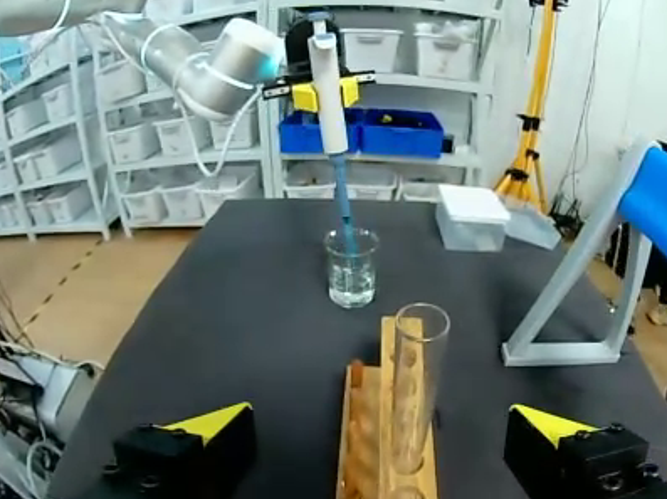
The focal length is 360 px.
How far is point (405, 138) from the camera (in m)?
1.660
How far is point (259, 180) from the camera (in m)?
2.056
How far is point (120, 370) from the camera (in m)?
0.327
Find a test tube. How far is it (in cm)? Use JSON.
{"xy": [422, 325], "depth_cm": 13.5}
